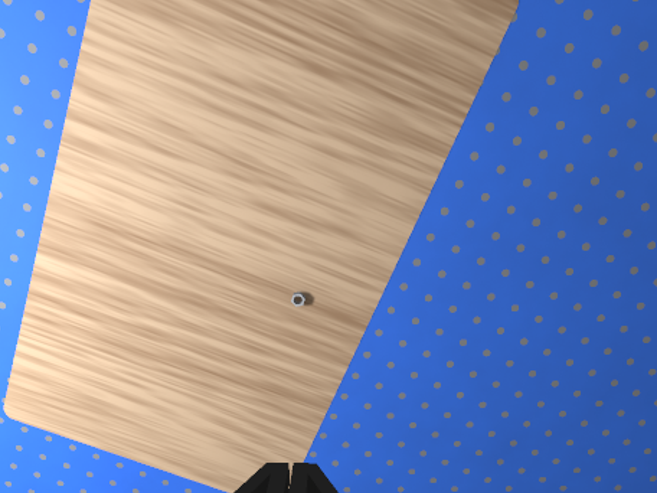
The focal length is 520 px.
Looking at this photo, what's the depth of the spot at x=353, y=405, in centimeters?
Answer: 41.4 cm
closer one? the spot at x=69, y=278 / the spot at x=533, y=29
Answer: the spot at x=533, y=29
Q: distance between the spot at x=398, y=165 and the spot at x=353, y=405, in centimeters?
Answer: 19.5 cm
How far is the spot at x=182, y=118 from where the picture was taken, in centimeters?
Answer: 36.4 cm
